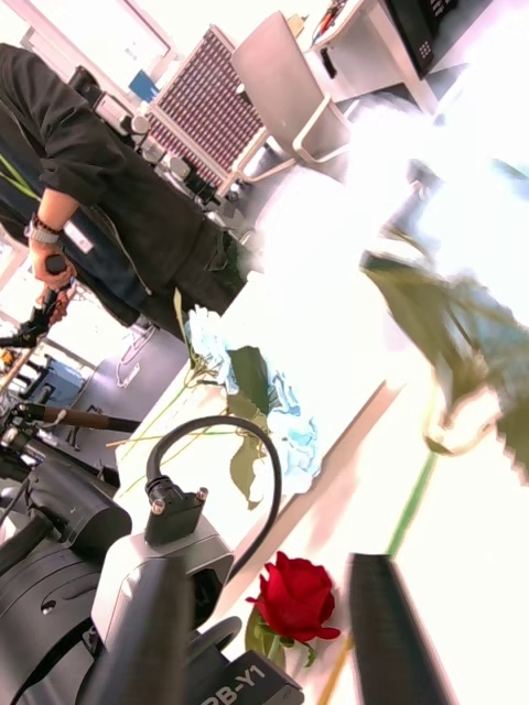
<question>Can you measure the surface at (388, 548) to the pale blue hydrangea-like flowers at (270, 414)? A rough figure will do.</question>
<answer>18 centimeters</answer>
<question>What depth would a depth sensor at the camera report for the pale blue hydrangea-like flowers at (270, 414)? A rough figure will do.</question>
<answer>48 centimeters</answer>
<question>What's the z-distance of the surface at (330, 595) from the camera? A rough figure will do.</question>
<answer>41 centimeters</answer>
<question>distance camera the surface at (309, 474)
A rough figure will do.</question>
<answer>50 centimeters</answer>
